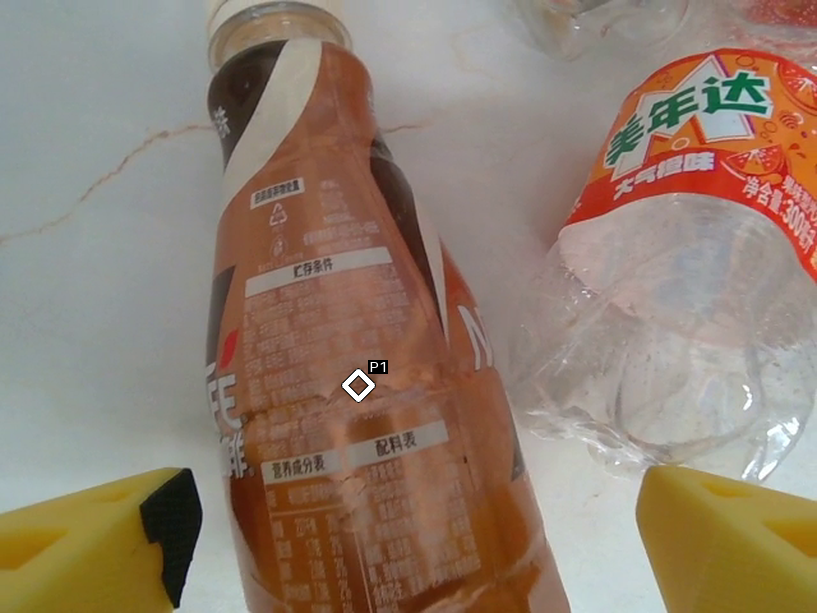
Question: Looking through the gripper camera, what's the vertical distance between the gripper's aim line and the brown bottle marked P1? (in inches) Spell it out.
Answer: one inch up

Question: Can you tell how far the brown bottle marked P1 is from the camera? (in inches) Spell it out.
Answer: three inches

